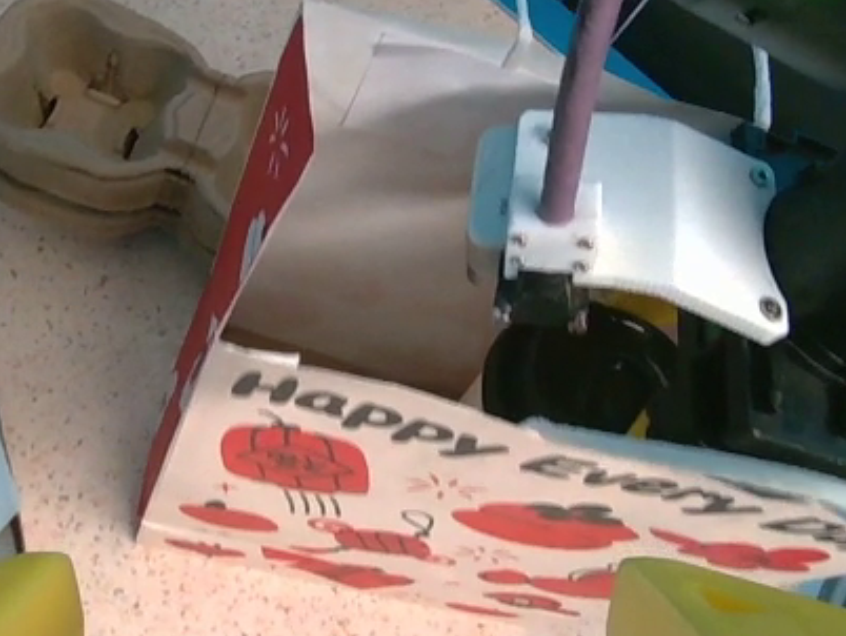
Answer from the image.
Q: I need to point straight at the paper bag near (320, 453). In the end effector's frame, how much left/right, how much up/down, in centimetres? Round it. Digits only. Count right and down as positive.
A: [-1, 7]
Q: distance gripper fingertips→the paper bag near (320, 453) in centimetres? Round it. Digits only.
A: 13
